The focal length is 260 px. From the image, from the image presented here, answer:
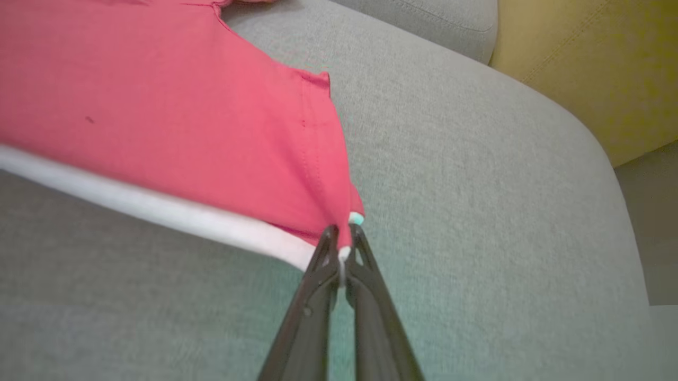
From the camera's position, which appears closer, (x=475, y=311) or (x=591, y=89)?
(x=475, y=311)

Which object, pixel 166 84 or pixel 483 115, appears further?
pixel 483 115

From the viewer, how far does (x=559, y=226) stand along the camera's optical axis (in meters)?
0.229

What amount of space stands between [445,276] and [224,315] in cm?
13.6

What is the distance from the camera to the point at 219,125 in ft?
0.473

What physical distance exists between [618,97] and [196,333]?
0.559 m

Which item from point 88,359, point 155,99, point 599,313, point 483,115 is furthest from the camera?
point 483,115

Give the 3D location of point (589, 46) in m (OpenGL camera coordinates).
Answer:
(0.319, 0.210, -0.314)

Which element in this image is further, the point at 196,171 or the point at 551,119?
the point at 551,119

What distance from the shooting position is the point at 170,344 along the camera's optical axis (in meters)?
0.121

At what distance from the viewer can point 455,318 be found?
0.165 m

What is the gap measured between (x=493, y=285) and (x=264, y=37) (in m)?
0.264

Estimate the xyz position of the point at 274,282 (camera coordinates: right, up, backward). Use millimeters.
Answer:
(-35, -39, -142)

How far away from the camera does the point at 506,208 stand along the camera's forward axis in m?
0.215

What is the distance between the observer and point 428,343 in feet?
0.506

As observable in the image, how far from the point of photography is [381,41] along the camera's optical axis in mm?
269

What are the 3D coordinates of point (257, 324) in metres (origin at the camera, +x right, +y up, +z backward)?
(-0.042, -0.058, -0.134)

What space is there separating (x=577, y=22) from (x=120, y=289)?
20.61 inches

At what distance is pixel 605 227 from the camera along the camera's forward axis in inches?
10.14

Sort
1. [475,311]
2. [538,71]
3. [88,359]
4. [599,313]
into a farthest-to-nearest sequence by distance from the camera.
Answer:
[538,71] > [599,313] > [475,311] > [88,359]

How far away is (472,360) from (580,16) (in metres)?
0.425

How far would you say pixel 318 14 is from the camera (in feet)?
0.849

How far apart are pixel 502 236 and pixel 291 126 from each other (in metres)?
0.177
